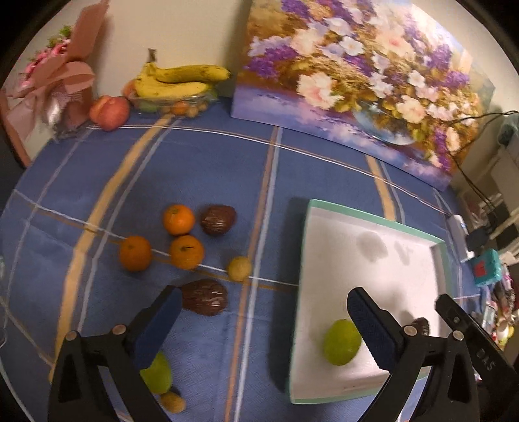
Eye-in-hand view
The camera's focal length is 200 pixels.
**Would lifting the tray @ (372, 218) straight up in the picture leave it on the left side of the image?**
no

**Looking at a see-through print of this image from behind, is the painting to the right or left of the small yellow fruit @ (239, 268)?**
left

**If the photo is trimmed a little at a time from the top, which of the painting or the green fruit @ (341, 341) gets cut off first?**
the painting

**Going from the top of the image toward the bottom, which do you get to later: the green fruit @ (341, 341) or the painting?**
the green fruit

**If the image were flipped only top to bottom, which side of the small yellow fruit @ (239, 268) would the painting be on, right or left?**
right

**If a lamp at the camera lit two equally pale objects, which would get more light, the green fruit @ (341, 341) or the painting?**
the green fruit

